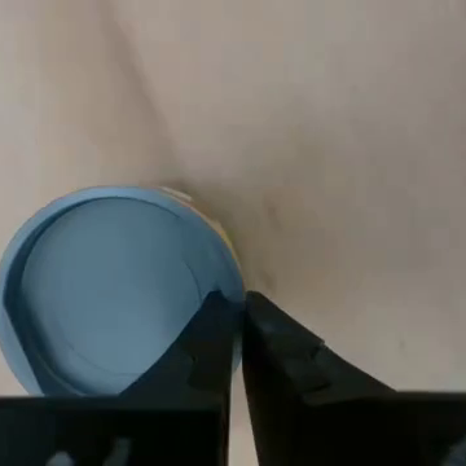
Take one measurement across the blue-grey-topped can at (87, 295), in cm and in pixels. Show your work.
Real size ≈ 6.8 cm
Opposite edges: (6, 357), (199, 211)
Size in pixels = √((199 - 6)² + (357 - 211)²) = 242 px
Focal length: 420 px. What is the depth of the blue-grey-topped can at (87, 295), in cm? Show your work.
Depth = focal length × real size / size in pixels = 420 × 6.8 / 242 = 11.8 cm
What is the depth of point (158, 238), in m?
0.114
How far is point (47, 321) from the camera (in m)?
0.121
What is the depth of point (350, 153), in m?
0.131
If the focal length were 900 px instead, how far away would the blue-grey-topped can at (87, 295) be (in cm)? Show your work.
Depth = focal length × real size / size in pixels = 900 × 6.8 / 242 = 25.3 cm
